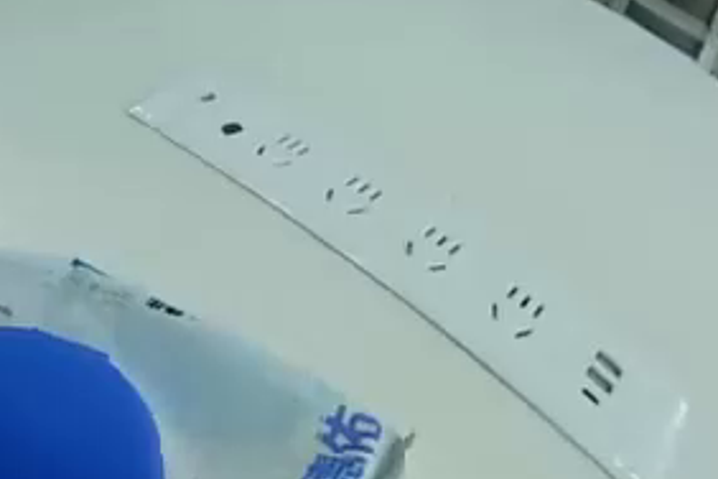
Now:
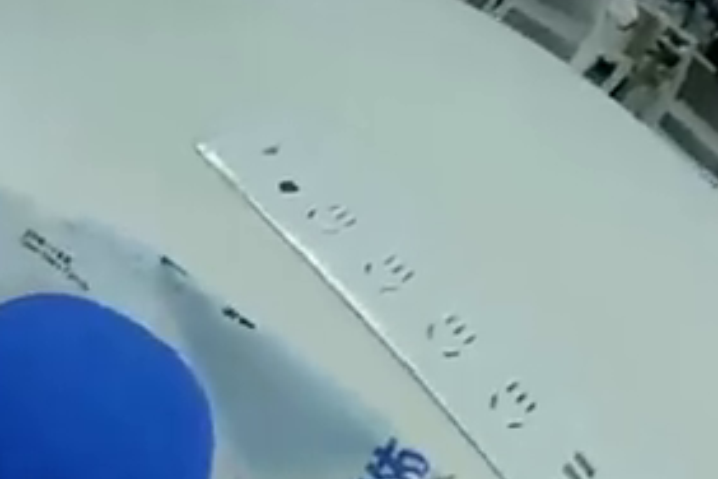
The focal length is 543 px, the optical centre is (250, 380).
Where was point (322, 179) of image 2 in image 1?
[266, 115]
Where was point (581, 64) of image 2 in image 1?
out of view
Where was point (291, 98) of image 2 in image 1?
[224, 43]
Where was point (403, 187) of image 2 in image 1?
[357, 106]
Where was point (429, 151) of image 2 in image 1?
[379, 66]
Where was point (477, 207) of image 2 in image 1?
[441, 112]
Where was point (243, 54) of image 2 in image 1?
[169, 13]
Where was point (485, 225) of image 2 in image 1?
[452, 129]
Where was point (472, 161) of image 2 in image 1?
[427, 68]
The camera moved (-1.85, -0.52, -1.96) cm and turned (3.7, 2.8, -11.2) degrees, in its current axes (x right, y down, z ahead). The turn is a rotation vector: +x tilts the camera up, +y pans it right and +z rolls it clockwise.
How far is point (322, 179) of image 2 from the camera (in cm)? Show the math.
Match in image 1: (266, 115)
Lens distortion: too large to triangulate
Estimated depth ≈ 28.0 cm
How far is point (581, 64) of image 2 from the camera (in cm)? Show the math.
Match in image 1: out of view, so can't triangulate
Estimated depth ≈ 160.0 cm
